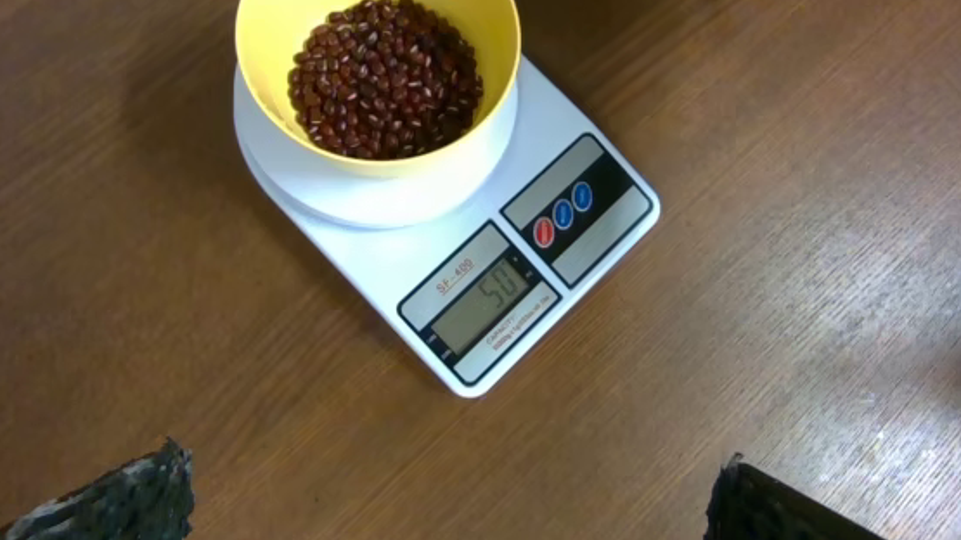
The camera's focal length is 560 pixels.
In the pointing direction, the distance still to close between the jaws and the display near 499,288 is 19 cm.
The gripper, to aim squarely at the pale-yellow bowl near 288,4, must move in the image up.
The gap from the gripper tips to the scale near 471,246 is around 20 cm.
